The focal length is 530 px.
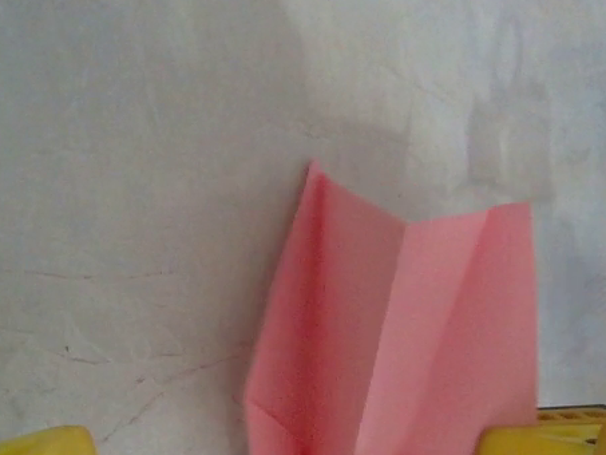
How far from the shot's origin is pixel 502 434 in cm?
17.9

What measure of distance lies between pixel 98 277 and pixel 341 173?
0.363 feet

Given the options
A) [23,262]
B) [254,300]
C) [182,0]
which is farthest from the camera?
[254,300]

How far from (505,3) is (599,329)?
0.359 m

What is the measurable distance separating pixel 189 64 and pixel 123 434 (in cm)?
11.5

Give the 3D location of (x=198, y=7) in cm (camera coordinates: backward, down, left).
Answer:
(-17.4, -7.0, 3.3)

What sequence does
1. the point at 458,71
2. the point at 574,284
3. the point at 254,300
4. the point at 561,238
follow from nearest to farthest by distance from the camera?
the point at 254,300
the point at 458,71
the point at 561,238
the point at 574,284

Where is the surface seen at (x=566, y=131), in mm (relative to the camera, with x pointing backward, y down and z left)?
(-429, -80, -221)

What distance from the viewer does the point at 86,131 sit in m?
0.149

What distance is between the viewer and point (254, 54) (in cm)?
19.1

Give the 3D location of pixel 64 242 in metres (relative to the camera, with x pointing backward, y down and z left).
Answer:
(-0.144, 0.004, 0.063)

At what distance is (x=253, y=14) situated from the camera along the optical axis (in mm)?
190

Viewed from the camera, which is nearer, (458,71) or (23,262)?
(23,262)

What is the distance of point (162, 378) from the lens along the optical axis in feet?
0.541

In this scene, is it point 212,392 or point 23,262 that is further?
point 212,392

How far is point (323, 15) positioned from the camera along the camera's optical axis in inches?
8.48

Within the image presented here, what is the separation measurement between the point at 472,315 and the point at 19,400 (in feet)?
0.468

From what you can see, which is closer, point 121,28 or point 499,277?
point 121,28

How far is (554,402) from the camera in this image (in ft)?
1.391

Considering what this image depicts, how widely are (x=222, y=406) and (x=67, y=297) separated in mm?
66

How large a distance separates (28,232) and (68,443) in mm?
70

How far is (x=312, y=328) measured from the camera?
20.1 cm

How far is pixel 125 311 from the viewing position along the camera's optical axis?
15.6 centimetres
